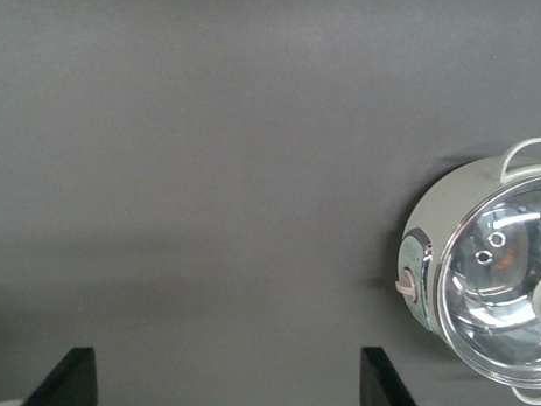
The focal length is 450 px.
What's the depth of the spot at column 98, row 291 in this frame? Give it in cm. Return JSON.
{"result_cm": 61.1}

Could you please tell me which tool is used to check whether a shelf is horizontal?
A spirit level

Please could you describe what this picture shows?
An off-white electric pot with a clear lid sits at the right edge of a plain grey surface, with two dark gripper fingers visible at the bottom.

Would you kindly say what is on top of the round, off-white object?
A clear lid

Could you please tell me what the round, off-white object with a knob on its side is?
It is an electric cooking pot.

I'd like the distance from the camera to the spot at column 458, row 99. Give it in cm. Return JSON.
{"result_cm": 56.7}

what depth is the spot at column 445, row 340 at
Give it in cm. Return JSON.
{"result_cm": 49.6}

